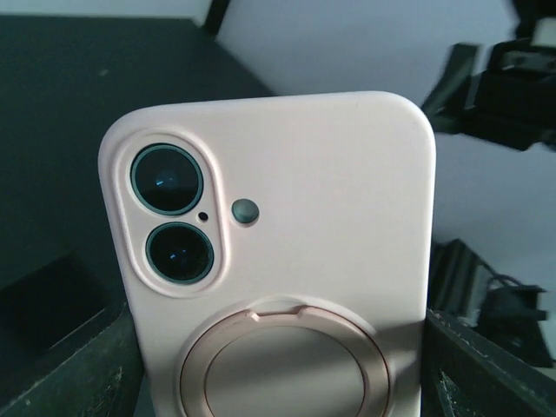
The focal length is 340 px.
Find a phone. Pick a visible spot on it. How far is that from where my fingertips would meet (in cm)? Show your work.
Where the fingertips would meet: pixel (281, 328), depth ≈ 9.6 cm
Phone: pixel (271, 219), depth ≈ 7.8 cm
Ahead = object depth - fingertip depth = 7.8 - 9.6 = -1.8 cm
Right of the fingertips ≈ -0.2 cm
Down from the fingertips ≈ -3.1 cm
Distance = sqrt(ahead^2 + right^2 + down^2) = sqrt((-1.8)^2 + (-0.2)^2 + (-3.1)^2) = 3.6 cm
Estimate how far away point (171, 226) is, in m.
0.077
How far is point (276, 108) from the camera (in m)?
0.073
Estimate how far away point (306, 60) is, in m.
0.718
